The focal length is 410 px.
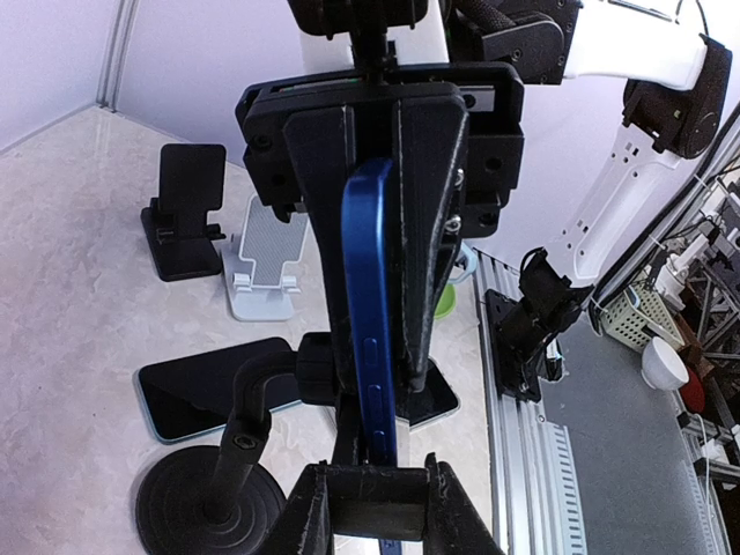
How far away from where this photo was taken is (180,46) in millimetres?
548

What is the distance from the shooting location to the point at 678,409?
654mm

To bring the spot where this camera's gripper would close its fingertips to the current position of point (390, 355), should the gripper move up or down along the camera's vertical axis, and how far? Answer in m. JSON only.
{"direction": "up", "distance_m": 0.033}

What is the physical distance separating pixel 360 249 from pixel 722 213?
0.85 metres

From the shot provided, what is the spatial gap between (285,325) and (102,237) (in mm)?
225

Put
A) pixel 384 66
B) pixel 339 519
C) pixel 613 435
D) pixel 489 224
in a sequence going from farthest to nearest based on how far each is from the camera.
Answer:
pixel 613 435 → pixel 489 224 → pixel 384 66 → pixel 339 519

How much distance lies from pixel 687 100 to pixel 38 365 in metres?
0.60

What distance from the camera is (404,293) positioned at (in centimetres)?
9.6

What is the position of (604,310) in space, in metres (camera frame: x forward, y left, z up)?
(0.733, -0.471, -0.065)

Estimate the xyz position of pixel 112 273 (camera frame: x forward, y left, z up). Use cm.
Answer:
(35.1, 25.7, 0.5)

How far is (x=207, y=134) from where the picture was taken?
638 mm

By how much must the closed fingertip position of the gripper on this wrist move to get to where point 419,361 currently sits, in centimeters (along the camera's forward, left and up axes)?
(0.2, -1.0, 3.1)

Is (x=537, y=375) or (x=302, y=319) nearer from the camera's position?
(x=302, y=319)

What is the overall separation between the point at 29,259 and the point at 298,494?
0.41 meters

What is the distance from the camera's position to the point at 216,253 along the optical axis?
42.6 cm

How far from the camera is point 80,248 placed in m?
0.35

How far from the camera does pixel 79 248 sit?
350 mm

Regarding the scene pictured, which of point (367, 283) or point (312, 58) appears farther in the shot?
point (312, 58)

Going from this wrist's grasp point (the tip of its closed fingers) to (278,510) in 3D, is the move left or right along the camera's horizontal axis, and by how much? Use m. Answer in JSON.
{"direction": "left", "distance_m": 0.070}

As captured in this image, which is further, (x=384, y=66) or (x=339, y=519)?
(x=384, y=66)

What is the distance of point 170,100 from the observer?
0.60 metres

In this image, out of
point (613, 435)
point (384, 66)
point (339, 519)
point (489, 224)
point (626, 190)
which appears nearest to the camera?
point (339, 519)

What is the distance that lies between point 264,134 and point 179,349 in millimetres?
272

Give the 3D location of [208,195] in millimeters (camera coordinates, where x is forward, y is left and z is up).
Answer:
(382, 163, 82)

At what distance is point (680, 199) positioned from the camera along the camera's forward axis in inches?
23.02

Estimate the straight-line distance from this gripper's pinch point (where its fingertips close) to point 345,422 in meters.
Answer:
0.02

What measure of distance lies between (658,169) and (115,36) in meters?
0.81
